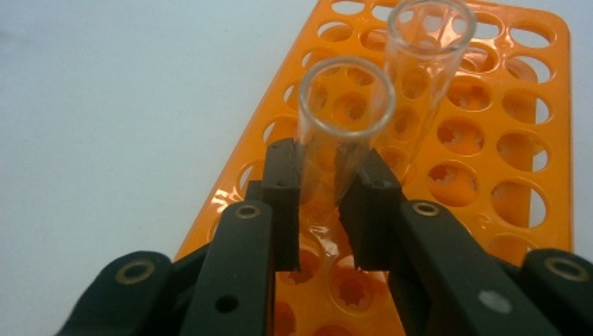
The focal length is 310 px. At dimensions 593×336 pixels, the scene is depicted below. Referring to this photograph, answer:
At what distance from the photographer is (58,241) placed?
0.540ft

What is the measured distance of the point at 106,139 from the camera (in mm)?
194

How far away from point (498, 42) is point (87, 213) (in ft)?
0.761

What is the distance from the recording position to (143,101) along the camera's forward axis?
0.207 metres

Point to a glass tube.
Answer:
(341,133)

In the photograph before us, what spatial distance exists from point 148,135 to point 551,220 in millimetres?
206

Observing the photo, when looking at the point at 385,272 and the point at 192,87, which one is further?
the point at 192,87

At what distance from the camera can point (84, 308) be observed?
0.166ft

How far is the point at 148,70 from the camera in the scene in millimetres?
221

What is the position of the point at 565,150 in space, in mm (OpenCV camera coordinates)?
(102, -6, 114)

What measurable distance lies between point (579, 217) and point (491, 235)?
91 millimetres

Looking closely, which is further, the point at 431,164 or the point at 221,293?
the point at 431,164

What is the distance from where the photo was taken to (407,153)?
115mm

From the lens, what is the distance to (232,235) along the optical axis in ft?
0.214

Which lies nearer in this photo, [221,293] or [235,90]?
[221,293]

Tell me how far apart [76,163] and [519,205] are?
0.231 m

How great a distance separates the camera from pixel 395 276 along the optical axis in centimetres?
7.7

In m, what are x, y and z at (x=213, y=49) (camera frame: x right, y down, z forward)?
(-0.062, -0.088, 0.226)
